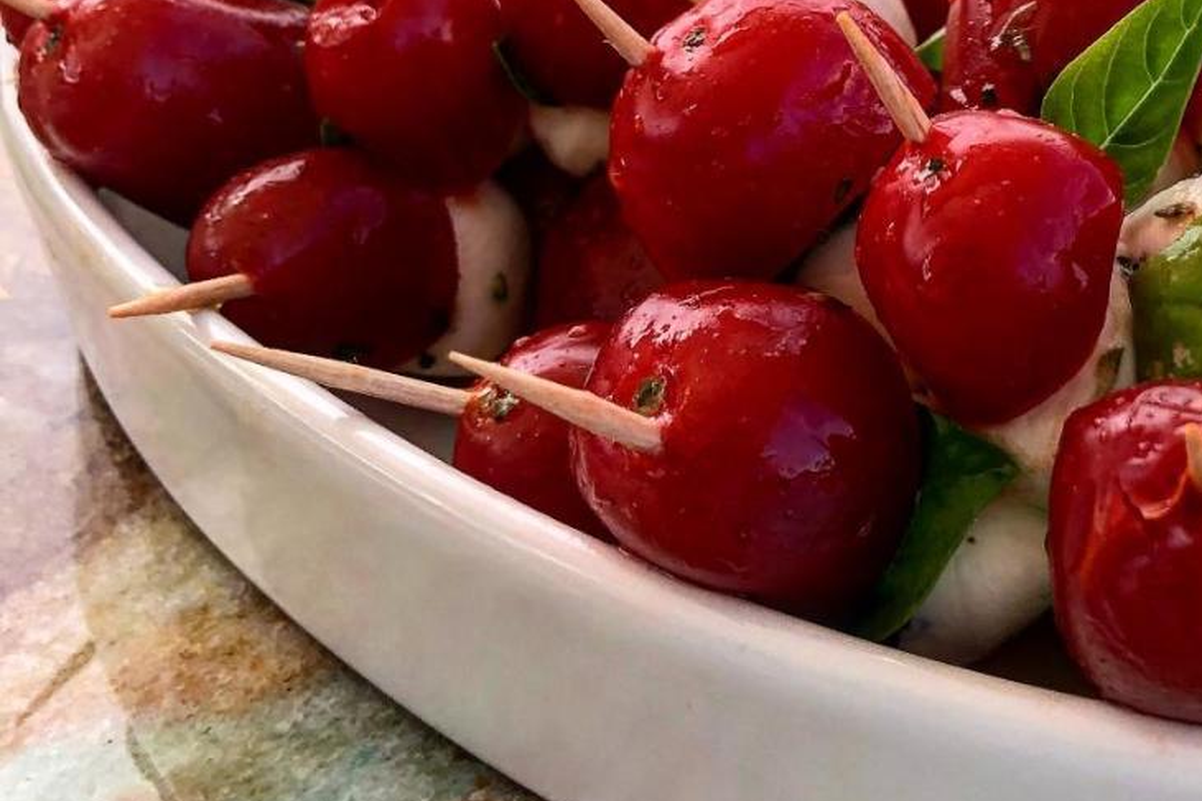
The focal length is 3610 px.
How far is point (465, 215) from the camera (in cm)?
36.6
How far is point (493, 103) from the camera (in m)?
0.361
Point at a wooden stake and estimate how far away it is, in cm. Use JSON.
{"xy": [351, 376], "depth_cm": 32.1}
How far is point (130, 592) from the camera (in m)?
0.362
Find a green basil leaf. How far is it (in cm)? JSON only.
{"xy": [1138, 78], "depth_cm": 32.6}
